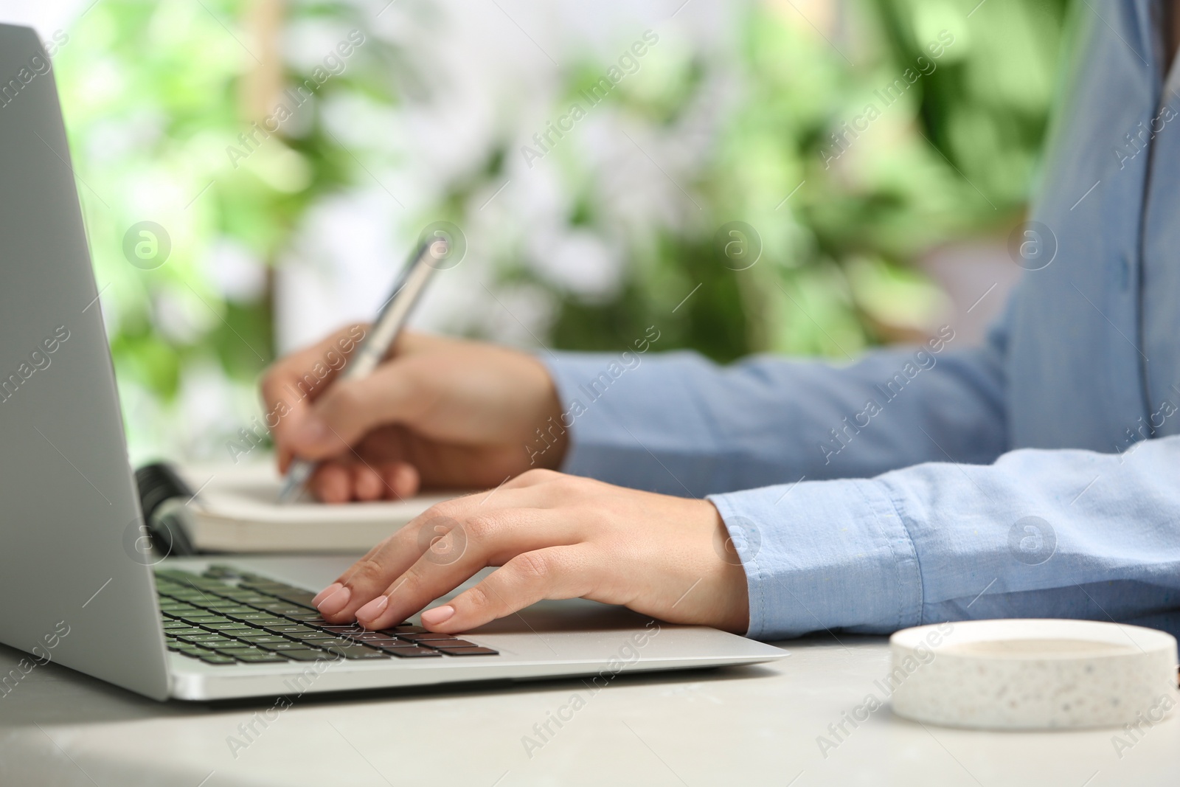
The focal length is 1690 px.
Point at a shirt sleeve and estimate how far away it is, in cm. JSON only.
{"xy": [774, 414], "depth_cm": 93.3}
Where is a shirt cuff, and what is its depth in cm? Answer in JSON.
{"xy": [824, 557], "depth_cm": 59.6}
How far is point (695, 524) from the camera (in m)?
0.604
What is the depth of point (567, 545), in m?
0.585
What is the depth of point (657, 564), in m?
0.588
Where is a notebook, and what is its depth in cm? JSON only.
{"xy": [259, 515], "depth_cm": 80.4}
